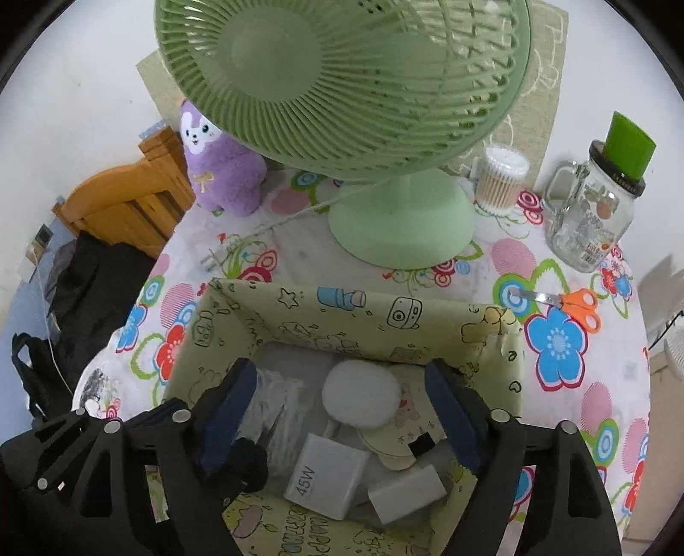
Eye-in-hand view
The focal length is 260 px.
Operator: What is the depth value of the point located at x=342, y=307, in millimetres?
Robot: 143 mm
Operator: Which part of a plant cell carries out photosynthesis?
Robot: The chloroplast
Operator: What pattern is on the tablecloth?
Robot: Colourful flowers and swirls
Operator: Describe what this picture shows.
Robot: A gripper reaches over an open box of chargers and other small items on a table, with a desk fan, a plush toy, a glass jar and scissors nearby.
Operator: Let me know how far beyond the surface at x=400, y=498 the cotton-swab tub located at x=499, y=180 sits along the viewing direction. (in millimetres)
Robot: 109 mm
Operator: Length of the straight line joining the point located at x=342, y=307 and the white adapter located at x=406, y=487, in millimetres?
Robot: 121 mm
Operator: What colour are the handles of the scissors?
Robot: The scissors have orange handles.
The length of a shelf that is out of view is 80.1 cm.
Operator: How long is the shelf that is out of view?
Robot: The shelf is 80.1 cm long.
